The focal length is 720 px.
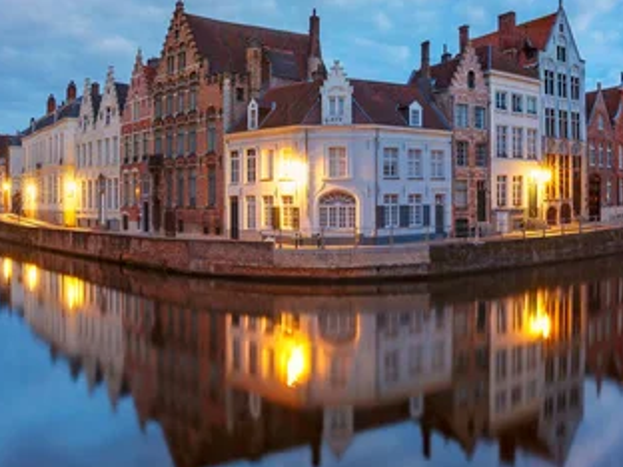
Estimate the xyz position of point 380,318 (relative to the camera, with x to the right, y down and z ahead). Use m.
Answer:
(2.11, 2.57, 21.78)

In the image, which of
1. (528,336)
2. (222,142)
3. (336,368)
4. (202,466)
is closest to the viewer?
(202,466)

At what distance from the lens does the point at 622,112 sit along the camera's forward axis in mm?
50870

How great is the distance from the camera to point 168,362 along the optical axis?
17216 millimetres

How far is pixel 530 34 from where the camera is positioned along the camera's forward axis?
147 feet

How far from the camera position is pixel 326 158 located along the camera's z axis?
32515 millimetres

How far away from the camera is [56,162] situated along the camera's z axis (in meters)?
59.4

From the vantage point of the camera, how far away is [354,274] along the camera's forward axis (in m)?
27.3

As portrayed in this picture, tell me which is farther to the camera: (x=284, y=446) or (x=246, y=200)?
(x=246, y=200)

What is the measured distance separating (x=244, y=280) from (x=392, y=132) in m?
10.2

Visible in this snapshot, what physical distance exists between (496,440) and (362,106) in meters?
23.0

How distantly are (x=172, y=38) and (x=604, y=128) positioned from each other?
29.6 metres

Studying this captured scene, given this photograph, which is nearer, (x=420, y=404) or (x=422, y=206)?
(x=420, y=404)

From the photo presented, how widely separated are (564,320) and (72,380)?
45.9 ft

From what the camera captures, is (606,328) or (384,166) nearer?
(606,328)

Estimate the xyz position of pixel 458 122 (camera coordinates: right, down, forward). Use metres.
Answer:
(7.67, -5.80, 36.97)

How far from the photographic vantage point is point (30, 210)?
223 ft

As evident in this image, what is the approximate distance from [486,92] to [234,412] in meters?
29.8

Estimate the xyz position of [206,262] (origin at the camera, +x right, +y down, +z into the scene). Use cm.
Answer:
(-432, 118, 2995)

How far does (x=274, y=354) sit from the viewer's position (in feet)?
57.3

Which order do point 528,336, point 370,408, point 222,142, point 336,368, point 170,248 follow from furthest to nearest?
point 222,142 → point 170,248 → point 528,336 → point 336,368 → point 370,408

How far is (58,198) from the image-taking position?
5942cm

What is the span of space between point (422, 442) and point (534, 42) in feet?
124
